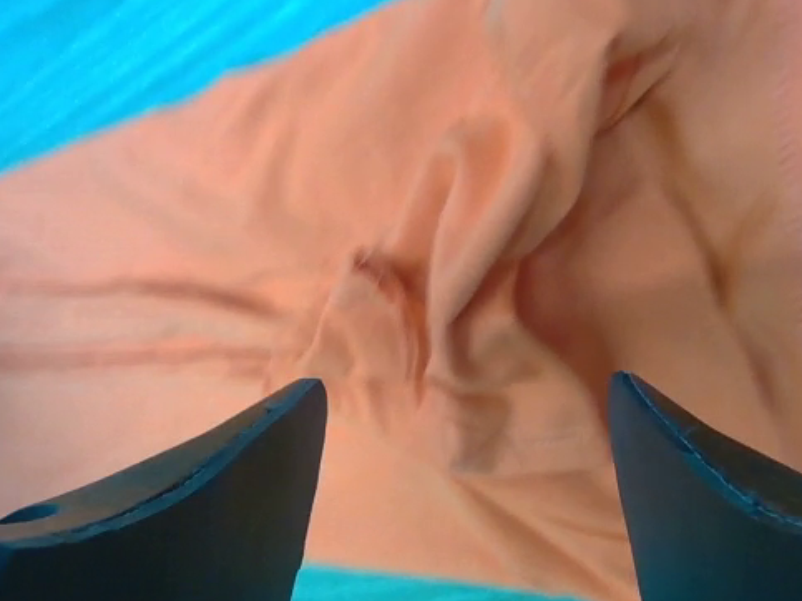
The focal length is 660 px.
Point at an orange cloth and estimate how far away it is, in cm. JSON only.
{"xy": [596, 155], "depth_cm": 19.8}
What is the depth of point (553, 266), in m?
0.215
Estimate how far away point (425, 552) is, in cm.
27.5
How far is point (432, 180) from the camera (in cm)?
22.0
